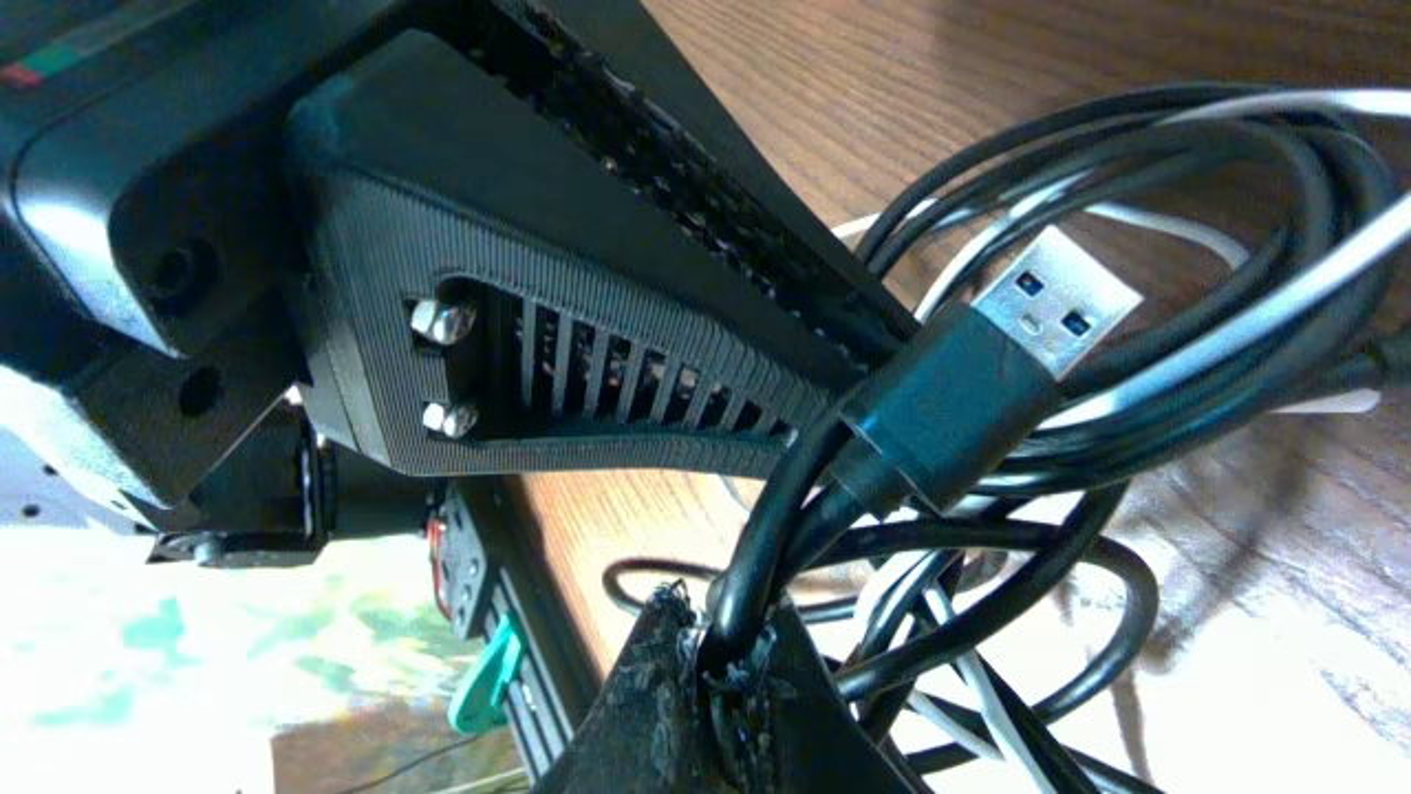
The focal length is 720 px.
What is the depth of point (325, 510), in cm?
38.4
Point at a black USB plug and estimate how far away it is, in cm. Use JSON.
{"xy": [962, 395], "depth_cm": 8.3}
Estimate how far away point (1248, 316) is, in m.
0.09
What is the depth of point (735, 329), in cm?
8.3
